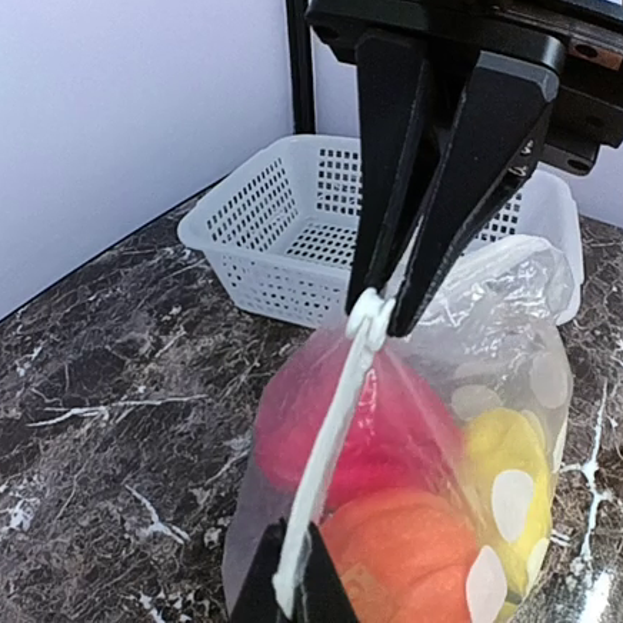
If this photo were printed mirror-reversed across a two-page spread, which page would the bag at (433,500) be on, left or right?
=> Left
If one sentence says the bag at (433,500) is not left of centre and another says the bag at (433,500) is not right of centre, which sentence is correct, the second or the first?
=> The first
